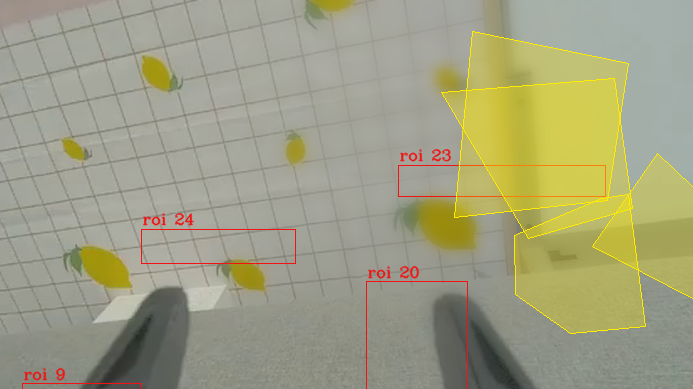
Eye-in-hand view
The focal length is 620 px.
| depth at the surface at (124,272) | 1.039 metres. |
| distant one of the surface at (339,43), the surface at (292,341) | The surface at (339,43). |
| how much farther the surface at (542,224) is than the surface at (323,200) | 0.165 metres. |
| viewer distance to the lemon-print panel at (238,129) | 0.928 metres. |
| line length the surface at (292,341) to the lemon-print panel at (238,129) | 0.569 metres. |
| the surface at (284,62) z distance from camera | 0.889 metres. |
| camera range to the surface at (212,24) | 0.882 metres. |
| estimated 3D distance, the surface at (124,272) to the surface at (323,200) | 0.379 metres. |
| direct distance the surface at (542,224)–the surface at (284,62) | 0.540 metres. |
